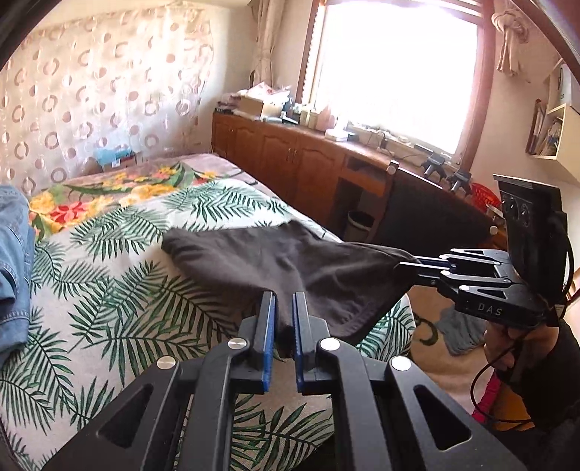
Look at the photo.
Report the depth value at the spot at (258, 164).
Roughly 177.3 cm.
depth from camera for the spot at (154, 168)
The spot at (154, 168) sits about 116.2 cm away.
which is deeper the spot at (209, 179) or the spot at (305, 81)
The spot at (305, 81), by depth.
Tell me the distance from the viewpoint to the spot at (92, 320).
Somewhere near 18.1 cm.
